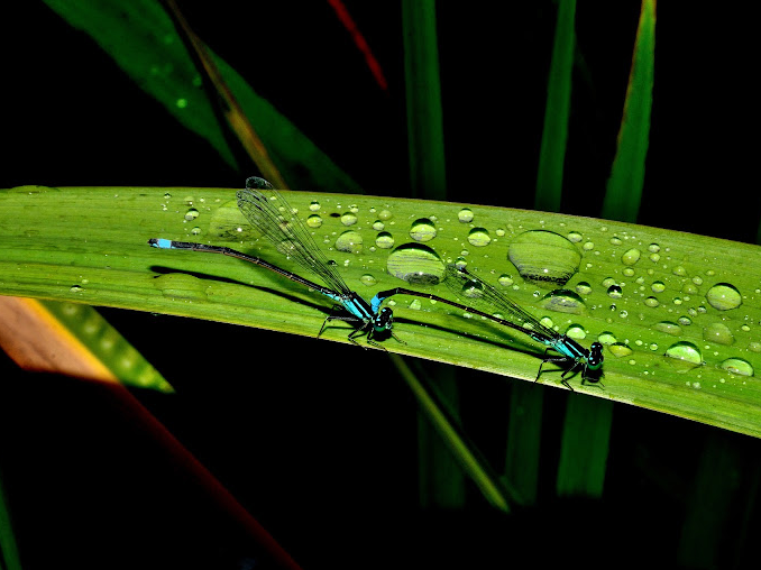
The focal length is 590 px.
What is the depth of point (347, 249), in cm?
7.4
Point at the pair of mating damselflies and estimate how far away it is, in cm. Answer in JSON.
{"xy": [372, 312], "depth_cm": 7.3}
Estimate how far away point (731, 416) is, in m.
0.061
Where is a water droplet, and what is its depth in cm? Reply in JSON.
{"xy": [544, 257], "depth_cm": 7.3}
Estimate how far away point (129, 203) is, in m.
0.077
